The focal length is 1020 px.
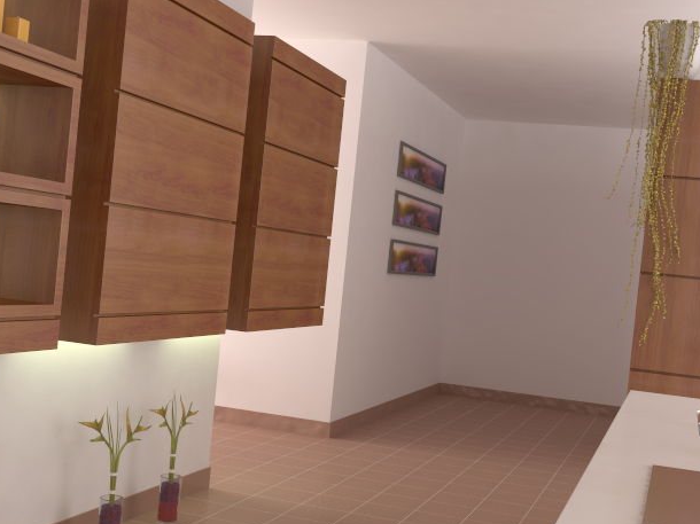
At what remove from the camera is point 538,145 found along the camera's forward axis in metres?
9.01

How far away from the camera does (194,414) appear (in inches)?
164

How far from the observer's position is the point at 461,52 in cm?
641

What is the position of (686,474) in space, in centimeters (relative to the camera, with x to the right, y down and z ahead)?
(62, 39, 185)

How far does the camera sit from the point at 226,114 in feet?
12.4

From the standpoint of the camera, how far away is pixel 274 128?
420cm

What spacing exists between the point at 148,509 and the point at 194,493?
1.36ft

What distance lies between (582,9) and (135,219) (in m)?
2.87

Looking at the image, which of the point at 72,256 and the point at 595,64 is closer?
the point at 72,256

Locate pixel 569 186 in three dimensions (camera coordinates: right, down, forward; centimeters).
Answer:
(193, -66, 891)

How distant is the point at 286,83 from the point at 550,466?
3115 millimetres

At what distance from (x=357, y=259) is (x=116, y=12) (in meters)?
3.66

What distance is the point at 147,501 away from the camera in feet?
13.8

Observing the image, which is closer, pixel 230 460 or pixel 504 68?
pixel 230 460

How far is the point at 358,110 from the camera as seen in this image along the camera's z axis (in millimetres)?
6379

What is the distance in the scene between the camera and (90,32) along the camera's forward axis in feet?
10.2

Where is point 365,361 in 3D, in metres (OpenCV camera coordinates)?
(0.11, 0.69, 6.99)

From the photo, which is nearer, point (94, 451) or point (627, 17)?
point (94, 451)

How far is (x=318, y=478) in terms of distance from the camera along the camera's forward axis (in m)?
5.18

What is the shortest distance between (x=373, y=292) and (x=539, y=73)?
1.85 meters

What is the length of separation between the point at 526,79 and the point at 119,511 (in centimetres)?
456

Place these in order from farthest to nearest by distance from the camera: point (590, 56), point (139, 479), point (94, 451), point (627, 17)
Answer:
point (590, 56) > point (627, 17) > point (139, 479) > point (94, 451)

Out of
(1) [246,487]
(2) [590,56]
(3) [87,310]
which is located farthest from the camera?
(2) [590,56]
